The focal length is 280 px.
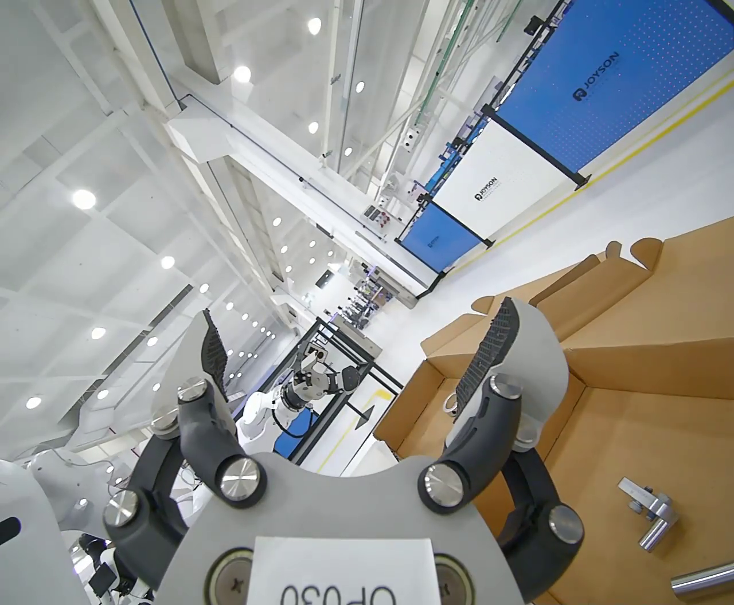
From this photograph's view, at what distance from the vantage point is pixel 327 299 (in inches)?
221.73

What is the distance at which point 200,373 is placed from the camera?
88 millimetres

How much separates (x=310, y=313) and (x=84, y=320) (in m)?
3.42

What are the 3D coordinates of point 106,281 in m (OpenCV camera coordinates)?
(-3.056, -0.205, 3.361)

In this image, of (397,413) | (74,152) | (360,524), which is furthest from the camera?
(74,152)

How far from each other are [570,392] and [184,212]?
4482 millimetres

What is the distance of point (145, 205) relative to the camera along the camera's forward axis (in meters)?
3.25

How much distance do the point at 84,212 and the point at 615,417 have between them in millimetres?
3989

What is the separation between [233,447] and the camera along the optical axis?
6.7cm

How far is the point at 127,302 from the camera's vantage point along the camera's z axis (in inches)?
150.08

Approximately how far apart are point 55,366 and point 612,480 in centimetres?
515.0

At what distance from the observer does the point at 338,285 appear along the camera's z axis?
5568 millimetres

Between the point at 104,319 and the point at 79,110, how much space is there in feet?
8.58

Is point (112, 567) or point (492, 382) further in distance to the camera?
point (112, 567)

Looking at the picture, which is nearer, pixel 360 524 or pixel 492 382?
pixel 360 524

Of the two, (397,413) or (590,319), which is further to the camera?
(397,413)

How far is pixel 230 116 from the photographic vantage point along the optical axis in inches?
119.82

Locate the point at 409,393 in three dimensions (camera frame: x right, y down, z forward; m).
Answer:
(0.128, 0.219, 0.615)

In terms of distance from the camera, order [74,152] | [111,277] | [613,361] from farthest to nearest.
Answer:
[111,277] > [74,152] > [613,361]

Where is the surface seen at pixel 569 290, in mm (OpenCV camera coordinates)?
(280, -9, 338)

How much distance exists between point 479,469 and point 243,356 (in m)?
6.60

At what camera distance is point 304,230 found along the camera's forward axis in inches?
218.91

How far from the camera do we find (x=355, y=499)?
0.05 m
